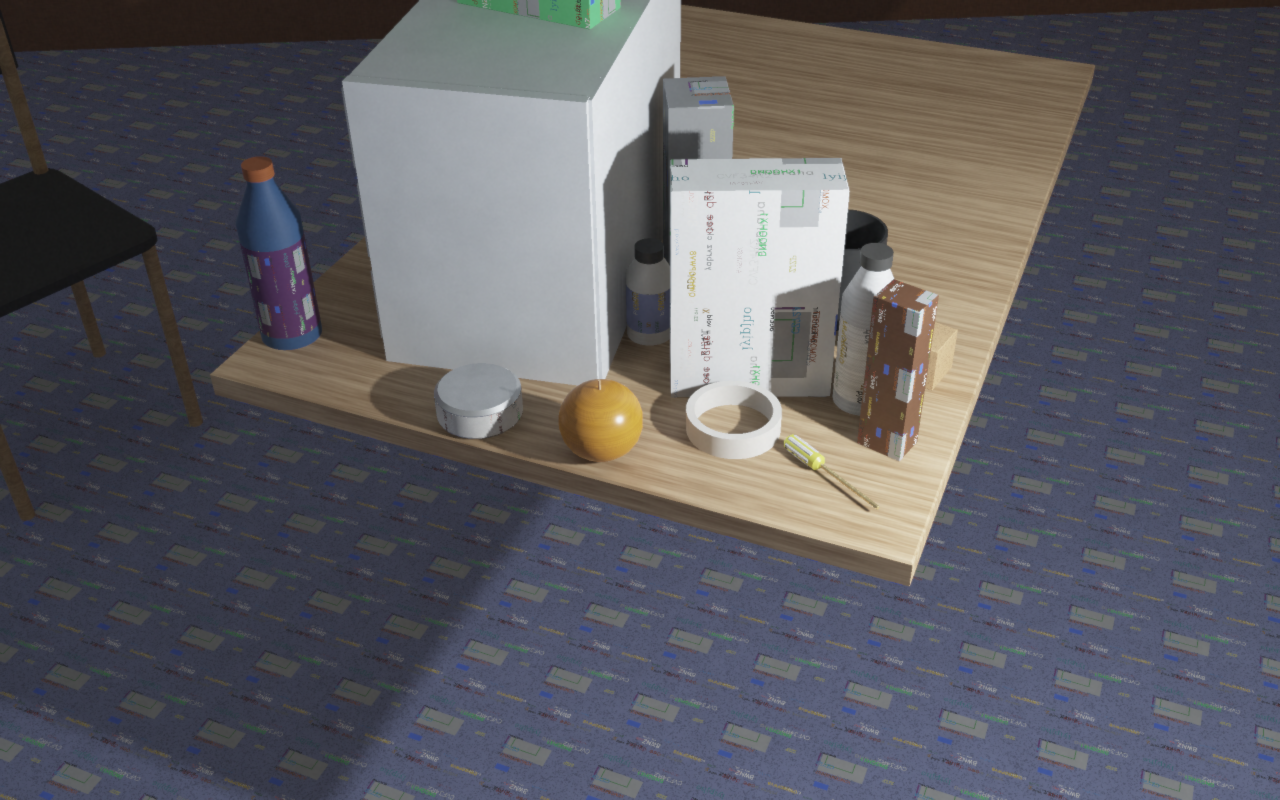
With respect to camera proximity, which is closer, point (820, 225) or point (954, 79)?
point (820, 225)

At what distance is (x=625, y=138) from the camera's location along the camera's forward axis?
1320mm

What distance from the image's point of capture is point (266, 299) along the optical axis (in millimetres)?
1377

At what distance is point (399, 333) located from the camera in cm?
137.1

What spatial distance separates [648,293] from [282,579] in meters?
1.33

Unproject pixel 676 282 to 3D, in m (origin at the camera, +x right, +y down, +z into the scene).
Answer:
(0.034, -0.111, 1.258)

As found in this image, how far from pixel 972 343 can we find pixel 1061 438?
56.13 inches

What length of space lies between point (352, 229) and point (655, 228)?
205.9 cm

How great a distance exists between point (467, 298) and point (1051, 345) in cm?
199.3

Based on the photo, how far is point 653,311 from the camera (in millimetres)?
1388

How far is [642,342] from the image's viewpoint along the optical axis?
1.41 meters

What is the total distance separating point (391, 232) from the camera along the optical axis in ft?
4.25

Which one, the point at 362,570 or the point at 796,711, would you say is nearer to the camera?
the point at 796,711

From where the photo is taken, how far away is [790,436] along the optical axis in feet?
4.16

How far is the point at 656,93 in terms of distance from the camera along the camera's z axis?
1.44 meters

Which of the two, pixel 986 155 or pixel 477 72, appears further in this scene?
pixel 986 155

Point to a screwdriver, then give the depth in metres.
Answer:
[818, 462], 1.241 metres

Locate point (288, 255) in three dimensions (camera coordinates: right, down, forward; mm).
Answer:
(-356, -146, 1353)
